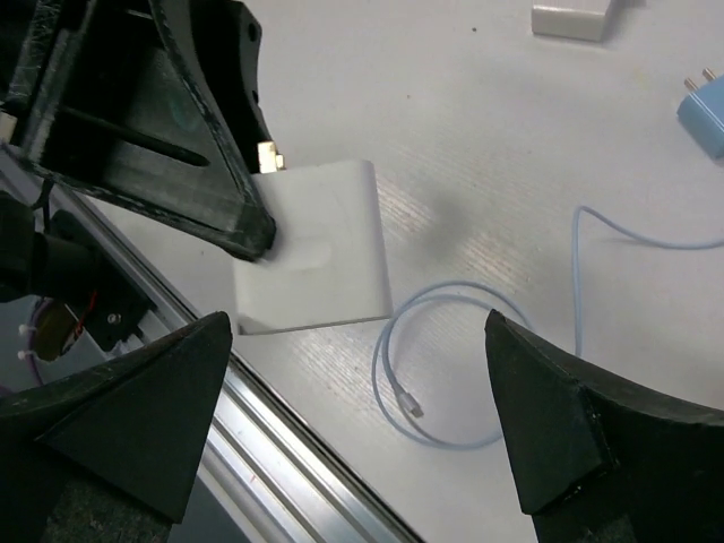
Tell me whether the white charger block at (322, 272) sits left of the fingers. Yes.
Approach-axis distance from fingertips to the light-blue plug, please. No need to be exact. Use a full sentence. Measured along the approach axis, the fingertips are short of the light-blue plug by 19 cm.
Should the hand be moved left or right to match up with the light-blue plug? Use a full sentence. In this image, the light-blue plug sits on the gripper's right.
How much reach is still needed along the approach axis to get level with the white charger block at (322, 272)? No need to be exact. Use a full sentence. Counting only the direction the gripper points, the white charger block at (322, 272) is ahead of the jaw tips by 1 cm.
